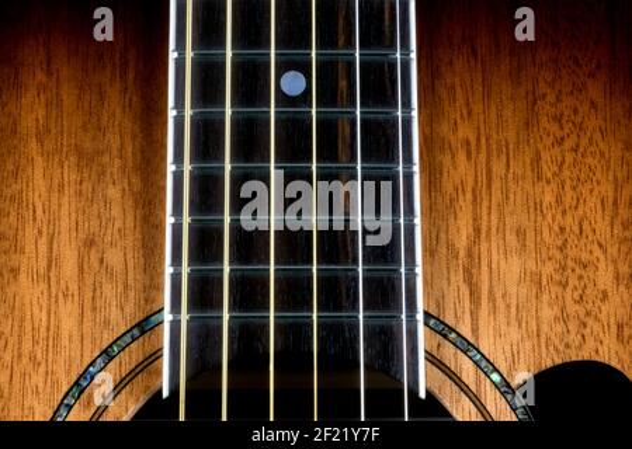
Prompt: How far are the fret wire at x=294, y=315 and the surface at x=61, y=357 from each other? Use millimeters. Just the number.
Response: 55

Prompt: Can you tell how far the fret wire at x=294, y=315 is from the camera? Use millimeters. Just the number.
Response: 330

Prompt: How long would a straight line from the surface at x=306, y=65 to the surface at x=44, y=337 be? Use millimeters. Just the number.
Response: 87

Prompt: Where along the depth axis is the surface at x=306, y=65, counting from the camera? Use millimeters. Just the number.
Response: 339

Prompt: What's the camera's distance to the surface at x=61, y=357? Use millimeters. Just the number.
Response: 337

